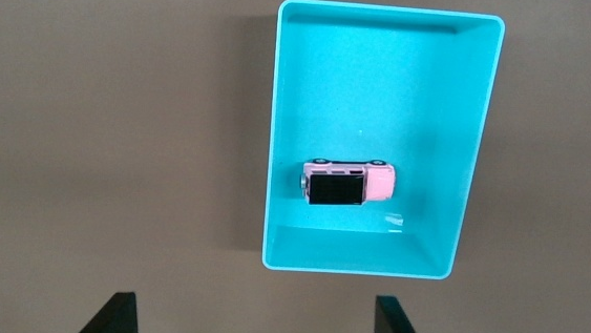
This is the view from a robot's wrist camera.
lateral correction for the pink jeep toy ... Right by 2.8 inches.
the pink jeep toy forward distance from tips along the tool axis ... 14.4 inches.
